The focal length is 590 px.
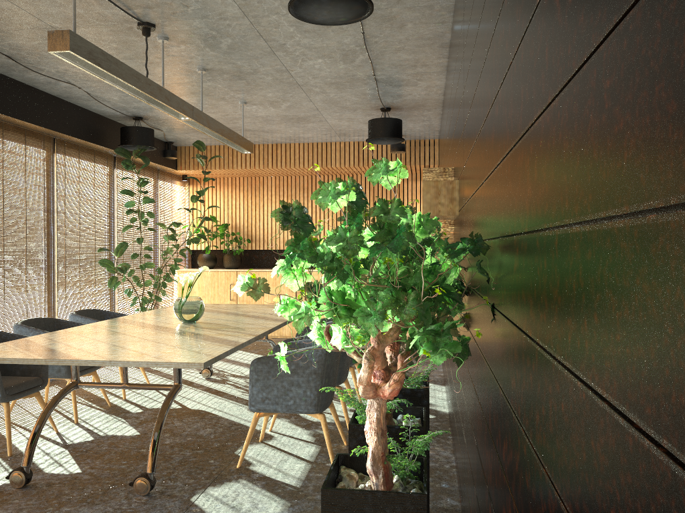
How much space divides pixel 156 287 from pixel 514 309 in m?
8.61

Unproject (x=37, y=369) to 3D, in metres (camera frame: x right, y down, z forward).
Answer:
(-2.70, 1.00, 5.26)

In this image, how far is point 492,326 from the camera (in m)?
1.96

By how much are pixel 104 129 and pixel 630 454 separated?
8.65 meters

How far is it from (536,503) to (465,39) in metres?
2.72

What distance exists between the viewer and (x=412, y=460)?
6.89 ft

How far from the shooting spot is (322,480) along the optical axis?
4.17 meters

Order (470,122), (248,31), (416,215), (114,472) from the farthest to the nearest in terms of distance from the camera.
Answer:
(248,31) > (114,472) > (470,122) > (416,215)

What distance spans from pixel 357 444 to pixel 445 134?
4702 mm

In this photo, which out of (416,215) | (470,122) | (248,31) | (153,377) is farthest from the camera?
(153,377)

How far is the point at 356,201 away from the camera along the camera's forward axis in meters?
2.06

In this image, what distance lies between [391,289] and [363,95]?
5.67 metres

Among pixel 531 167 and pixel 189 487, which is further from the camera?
pixel 189 487

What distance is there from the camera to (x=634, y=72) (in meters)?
0.62

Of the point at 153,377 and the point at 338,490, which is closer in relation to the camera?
the point at 338,490

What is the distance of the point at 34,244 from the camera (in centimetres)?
714

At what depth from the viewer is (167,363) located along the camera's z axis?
12.1 ft

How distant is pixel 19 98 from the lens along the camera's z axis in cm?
653

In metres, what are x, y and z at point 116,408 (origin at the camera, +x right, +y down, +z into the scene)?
(-2.32, 1.56, 6.10)

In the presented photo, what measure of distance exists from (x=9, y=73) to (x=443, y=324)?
6.27m

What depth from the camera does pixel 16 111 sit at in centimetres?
648

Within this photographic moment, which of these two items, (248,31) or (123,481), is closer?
(123,481)

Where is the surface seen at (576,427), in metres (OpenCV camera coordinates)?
(0.34, 0.25, 0.86)
